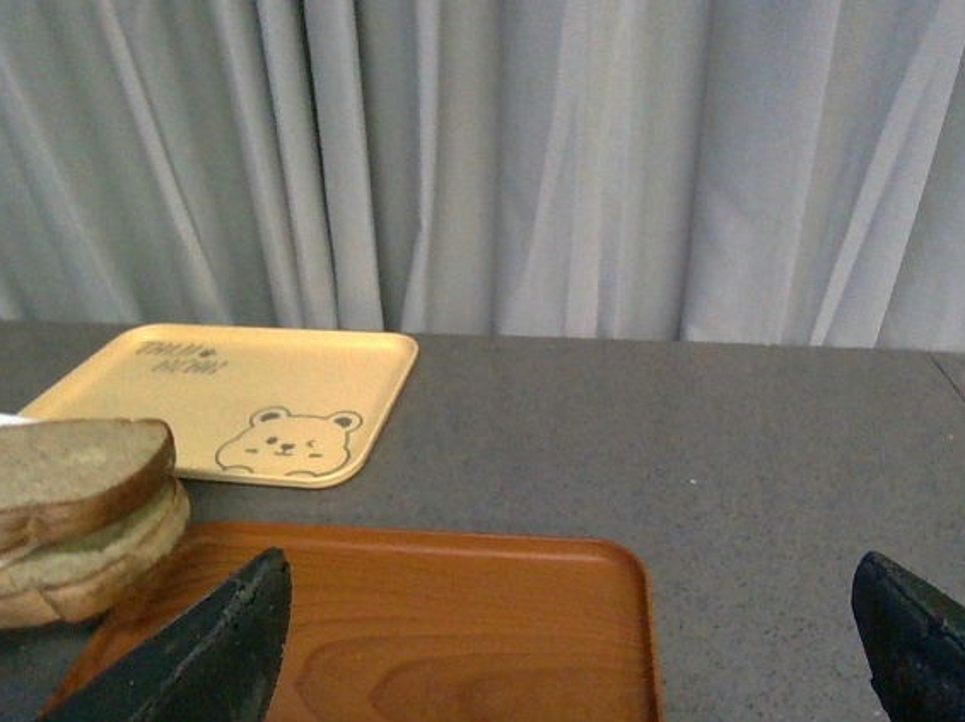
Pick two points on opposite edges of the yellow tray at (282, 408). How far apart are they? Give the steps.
Actual size ≈ 31.0 cm
Edges: (40, 397), (388, 412)
Size in the image = √((388 − 40)² + (412 − 397)²) = 348 px
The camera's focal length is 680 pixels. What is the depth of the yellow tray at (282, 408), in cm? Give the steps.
Distance from the camera = focal length × actual size ÷ size in the image = 680 × 31.0 ÷ 348 = 60.6 cm
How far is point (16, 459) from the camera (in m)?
0.366
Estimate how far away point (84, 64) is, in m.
0.597
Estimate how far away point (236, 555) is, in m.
0.435
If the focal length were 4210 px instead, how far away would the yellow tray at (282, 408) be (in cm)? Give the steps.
Distance from the camera = focal length × actual size ÷ size in the image = 4210 × 31.0 ÷ 348 = 375.0 cm
